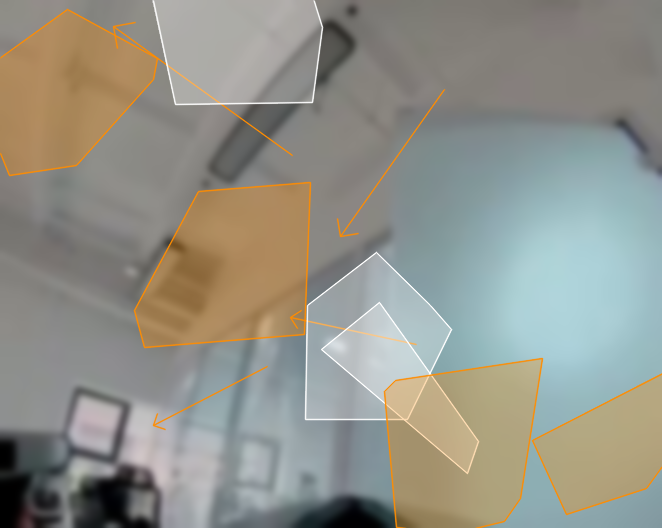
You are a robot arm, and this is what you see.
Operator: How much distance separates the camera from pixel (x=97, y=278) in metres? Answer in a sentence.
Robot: Seen from the camera, pixel (x=97, y=278) lies at a depth of 3.88m.
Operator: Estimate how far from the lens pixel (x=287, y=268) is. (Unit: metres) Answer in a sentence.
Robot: From where the picture was taken, pixel (x=287, y=268) is about 2.48m away.
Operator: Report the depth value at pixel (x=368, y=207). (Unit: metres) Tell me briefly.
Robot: The distance between the lens and pixel (x=368, y=207) is 1.98m.
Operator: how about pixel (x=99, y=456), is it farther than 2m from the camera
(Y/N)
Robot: Y.
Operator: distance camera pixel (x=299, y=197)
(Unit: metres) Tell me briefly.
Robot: The depth of pixel (x=299, y=197) is 3.10m.
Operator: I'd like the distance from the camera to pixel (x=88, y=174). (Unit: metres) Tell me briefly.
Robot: Pixel (x=88, y=174) appears at a camera distance of 3.08m.
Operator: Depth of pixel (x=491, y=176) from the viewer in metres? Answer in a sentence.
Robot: The distance between the camera and pixel (x=491, y=176) comes out to 0.83m.
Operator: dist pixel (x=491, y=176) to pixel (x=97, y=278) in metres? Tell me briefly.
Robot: The 3D distance between pixel (x=491, y=176) and pixel (x=97, y=278) comes to 4.73m.
